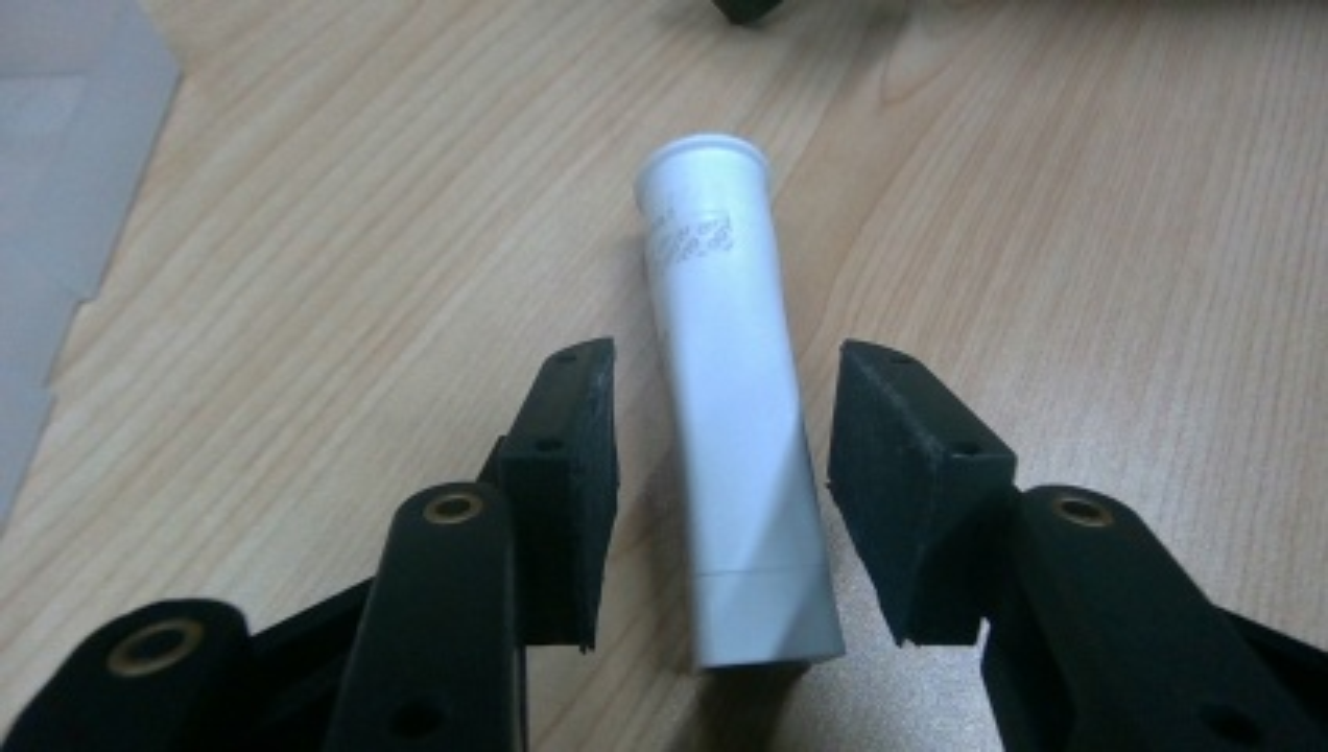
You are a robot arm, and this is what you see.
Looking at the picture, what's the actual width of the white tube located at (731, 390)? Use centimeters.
About 1.7 centimeters.
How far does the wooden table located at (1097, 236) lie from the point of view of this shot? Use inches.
About 5.8 inches.
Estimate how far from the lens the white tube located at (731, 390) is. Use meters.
About 0.093 meters.
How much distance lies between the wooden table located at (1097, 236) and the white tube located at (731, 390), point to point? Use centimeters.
About 10.5 centimeters.
